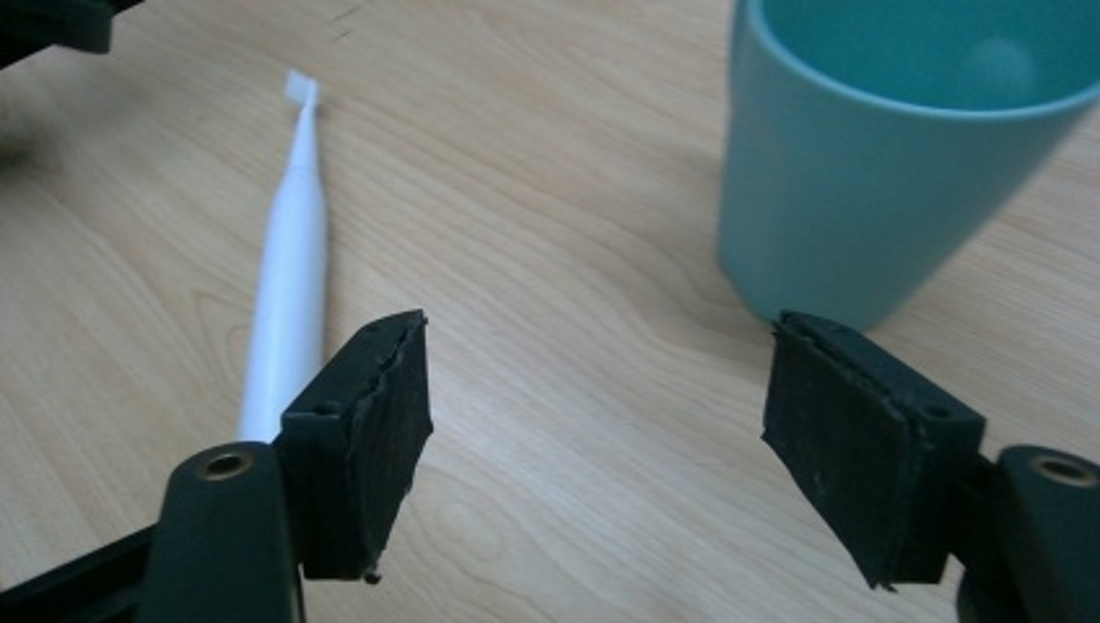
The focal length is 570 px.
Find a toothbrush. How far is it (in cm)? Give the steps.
Position in the image: (289, 320)
Endpoints: (263, 255), (325, 263)
Size in pixels = sqrt((325 - 263)**2 + (263 - 255)**2) = 63 px
Physical size ~ 2.3 cm
Distance from the camera = focal length * physical size / size in pixels = 570 * 2.3 / 63 = 20.8 cm
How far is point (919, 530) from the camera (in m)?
0.069
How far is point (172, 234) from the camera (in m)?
0.262
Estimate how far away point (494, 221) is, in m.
0.251
